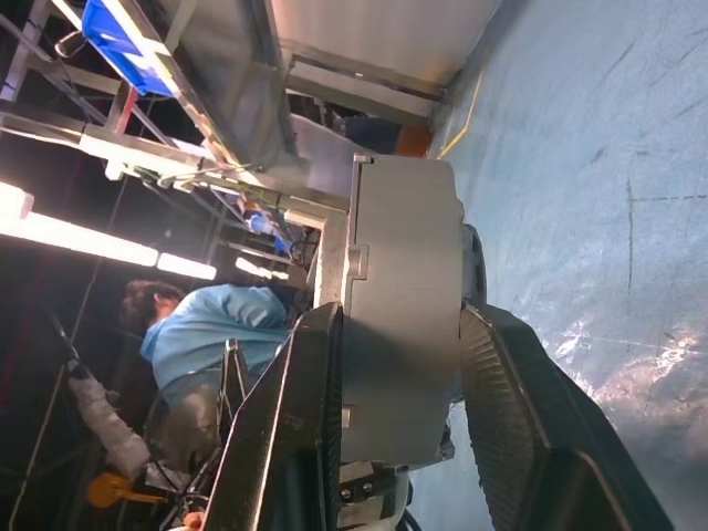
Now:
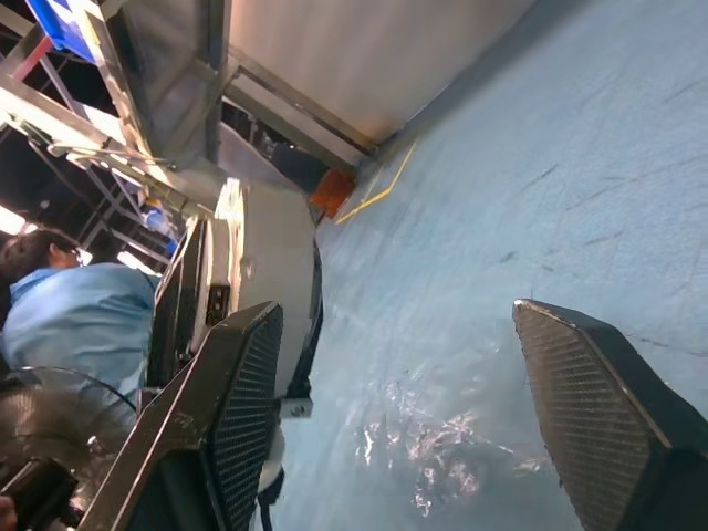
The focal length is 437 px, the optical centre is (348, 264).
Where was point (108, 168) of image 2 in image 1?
[208, 186]
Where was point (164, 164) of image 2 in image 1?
[252, 168]
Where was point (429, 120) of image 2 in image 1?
[492, 43]
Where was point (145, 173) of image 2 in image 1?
[238, 181]
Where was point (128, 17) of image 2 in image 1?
[188, 44]
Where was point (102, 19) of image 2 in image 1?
[168, 54]
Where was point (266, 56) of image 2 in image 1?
[315, 37]
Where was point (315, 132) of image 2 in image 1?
[381, 95]
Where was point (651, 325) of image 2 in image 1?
out of view
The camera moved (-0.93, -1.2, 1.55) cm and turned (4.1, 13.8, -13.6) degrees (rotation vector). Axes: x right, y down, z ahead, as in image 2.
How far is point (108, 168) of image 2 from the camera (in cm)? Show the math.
In image 1: (208, 186)
Lens distortion: small
With the camera's turn undone = (208, 186) rotated by (-4.1, -13.8, 13.6) degrees = (106, 164)
Disparity in y = 164 − 168 = -4 px, too small to triangulate
Depth by eye ≈ 94.5 cm
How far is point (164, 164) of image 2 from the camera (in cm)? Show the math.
In image 1: (252, 168)
Lens distortion: small
With the camera's turn undone = (252, 168) rotated by (-4.1, -13.8, 13.6) degrees = (161, 160)
Disparity in y = 160 − 164 = -4 px, too small to triangulate
Depth by eye ≈ 86.1 cm
